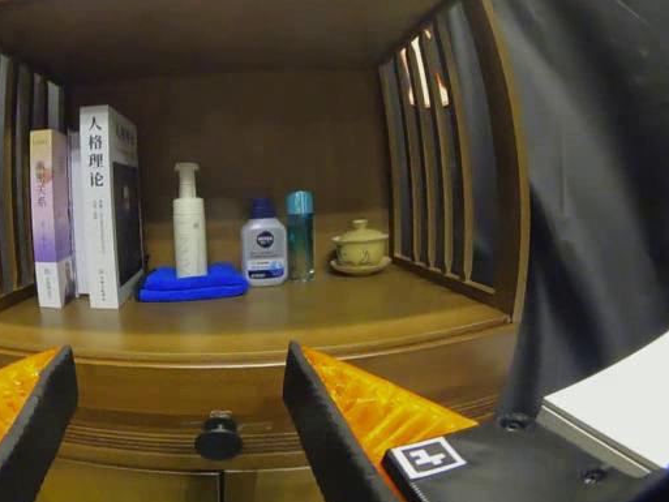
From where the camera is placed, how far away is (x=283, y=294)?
53.4 cm

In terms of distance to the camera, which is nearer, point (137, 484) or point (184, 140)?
point (137, 484)

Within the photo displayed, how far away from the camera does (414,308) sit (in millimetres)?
458

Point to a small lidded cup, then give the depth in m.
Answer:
[360,245], 0.603 m

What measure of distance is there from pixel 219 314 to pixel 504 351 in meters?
0.299

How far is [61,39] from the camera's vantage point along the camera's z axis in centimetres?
36.8

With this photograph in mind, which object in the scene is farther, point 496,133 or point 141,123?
point 141,123

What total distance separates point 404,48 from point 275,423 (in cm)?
56.2

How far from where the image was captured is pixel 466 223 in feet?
1.538

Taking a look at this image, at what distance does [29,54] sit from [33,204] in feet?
0.771

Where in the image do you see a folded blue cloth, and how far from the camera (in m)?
(193, 283), 0.496 m

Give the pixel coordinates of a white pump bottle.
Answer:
[189,219]

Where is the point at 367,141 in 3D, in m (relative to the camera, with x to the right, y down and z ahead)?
(0.060, -0.201, 0.686)

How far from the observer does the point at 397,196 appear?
67.6 cm

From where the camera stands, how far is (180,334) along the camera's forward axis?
37.8 cm

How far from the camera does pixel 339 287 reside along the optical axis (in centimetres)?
56.6

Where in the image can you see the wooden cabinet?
[493, 219]

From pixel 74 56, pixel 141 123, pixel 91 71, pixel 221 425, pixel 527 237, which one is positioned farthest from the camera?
pixel 141 123

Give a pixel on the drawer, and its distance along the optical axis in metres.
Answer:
(206, 428), 0.307 metres

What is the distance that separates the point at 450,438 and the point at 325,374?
5.9 centimetres

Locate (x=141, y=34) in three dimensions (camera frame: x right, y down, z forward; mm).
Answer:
(-217, -298, 410)

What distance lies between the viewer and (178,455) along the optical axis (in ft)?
1.077

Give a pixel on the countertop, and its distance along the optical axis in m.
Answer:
(350, 317), 0.441 m
